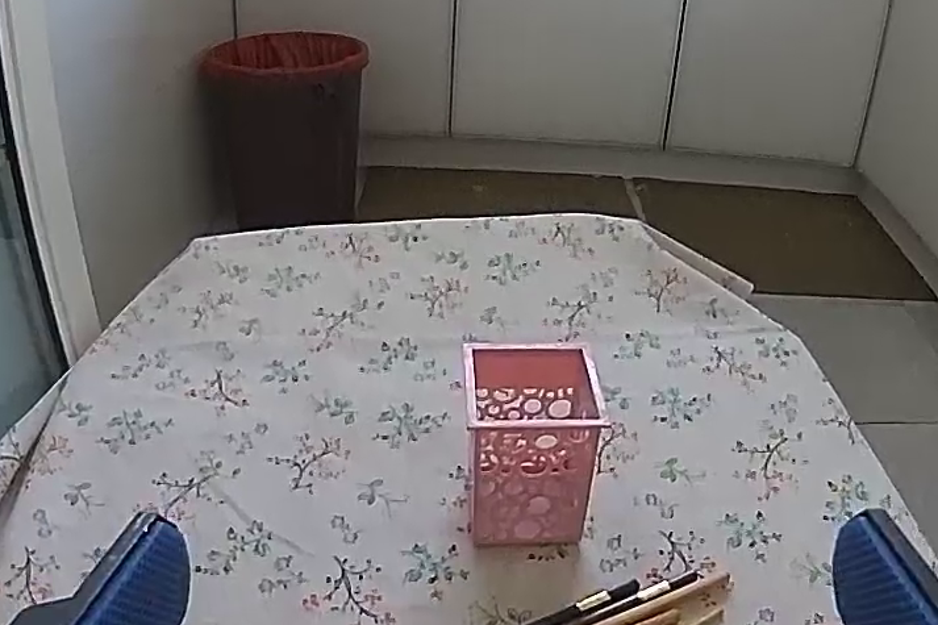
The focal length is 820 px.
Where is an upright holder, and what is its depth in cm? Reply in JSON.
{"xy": [533, 442], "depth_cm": 41.8}
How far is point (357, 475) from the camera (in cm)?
48.7
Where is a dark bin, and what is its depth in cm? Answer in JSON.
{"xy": [287, 124], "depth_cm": 117.6}
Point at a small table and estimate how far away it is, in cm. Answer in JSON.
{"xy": [280, 361], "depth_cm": 57.9}
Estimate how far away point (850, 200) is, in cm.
155.6
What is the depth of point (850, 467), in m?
0.518
